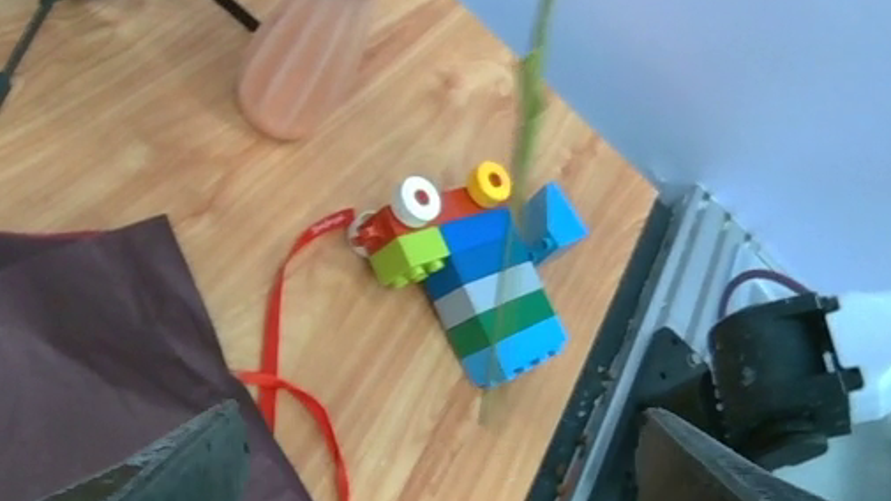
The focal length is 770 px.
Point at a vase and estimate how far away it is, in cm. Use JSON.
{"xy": [300, 62], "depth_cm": 41.7}
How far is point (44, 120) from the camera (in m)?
0.392
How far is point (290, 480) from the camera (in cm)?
35.6
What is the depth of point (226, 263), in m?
0.414
